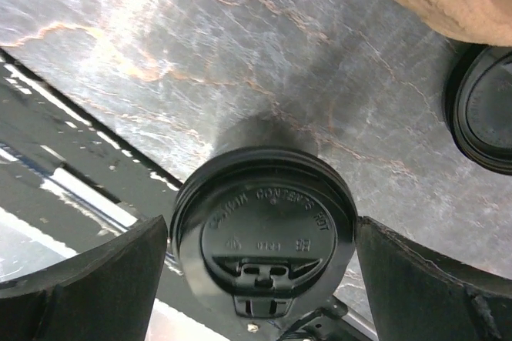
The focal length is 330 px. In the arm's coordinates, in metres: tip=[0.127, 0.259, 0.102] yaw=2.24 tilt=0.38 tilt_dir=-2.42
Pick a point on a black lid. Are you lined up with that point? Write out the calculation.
Black lid: at (266, 218)
Spot straight below the gripper: (259, 223)
Gap right in the picture ≈ 0.003 m
Gap up in the picture ≈ 0.005 m
Picture right, in the arm's axes = (cos(yaw), sin(yaw)) = (cos(2.24), sin(2.24)) = (-0.620, 0.784)
Picture up, in the arm's axes = (-sin(yaw), cos(yaw)) = (-0.784, -0.620)
Move = gap right × picture right + gap up × picture up = 0.003 × (-0.620, 0.784) + 0.005 × (-0.784, -0.620) = (-0.006, -0.001) m
New position = tip + move = (0.127, 0.259) + (-0.006, -0.001) = (0.121, 0.258) m
Distance to move = √((-0.006)² + (-0.001)²) = 0.006 m
Lined up (within 0.02 m)? 0.006 < 0.02, so yes
